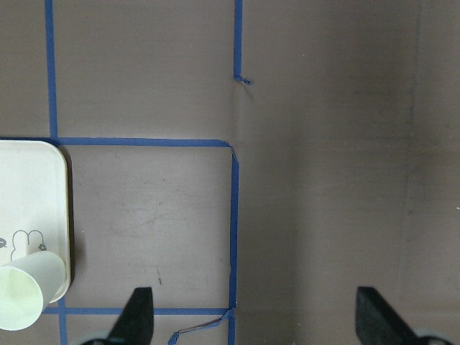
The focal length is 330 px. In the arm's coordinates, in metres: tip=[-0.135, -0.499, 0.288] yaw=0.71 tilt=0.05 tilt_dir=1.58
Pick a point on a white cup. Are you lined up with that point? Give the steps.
White cup: at (32, 278)
Spot straight below the gripper: (235, 199)
Offset right in the image ~ -0.235 m
Offset up in the image ~ -0.075 m
Image right, in the arm's axes = (cos(yaw), sin(yaw)) = (cos(0.71), sin(0.71)) = (0.758, 0.652)
Image up, in the arm's axes = (-sin(yaw), cos(yaw)) = (-0.652, 0.758)
Move = offset right * image right + offset up * image up = -0.235 * (0.758, 0.652) + (-0.075) * (-0.652, 0.758) = (-0.129, -0.210) m
Target = tip + move = (-0.135, -0.499) + (-0.129, -0.210) = (-0.264, -0.709) m
Distance to move = sqrt((-0.129)**2 + (-0.210)**2) = 0.246 m
Lined up (within 0.02 m)? 0.246 >= 0.02, so no
